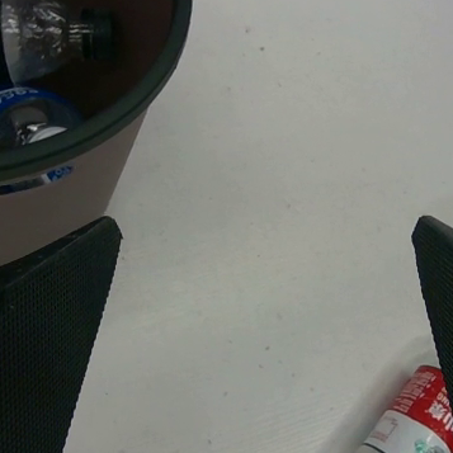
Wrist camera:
Which way should a virtual pan shift the view, left or right, so that the red label seen at (421, 399) drifts toward the centre?
Answer: Right
Of the gripper's right or left sides in the wrist camera view, which one lacks the red label seen at (421, 399)?
Answer: Left
